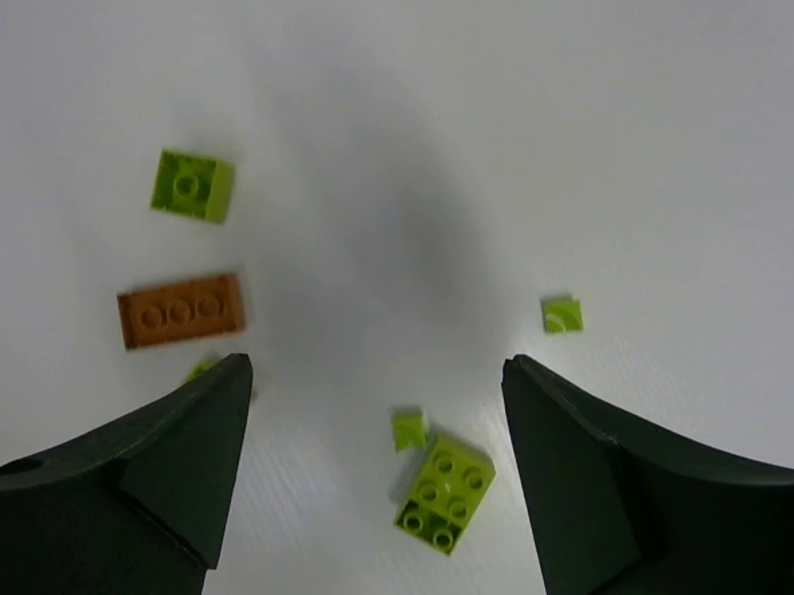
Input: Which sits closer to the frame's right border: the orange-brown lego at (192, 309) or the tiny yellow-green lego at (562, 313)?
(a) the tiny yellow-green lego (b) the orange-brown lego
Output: a
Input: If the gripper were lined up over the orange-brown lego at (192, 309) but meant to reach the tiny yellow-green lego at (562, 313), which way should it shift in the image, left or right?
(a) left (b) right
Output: b
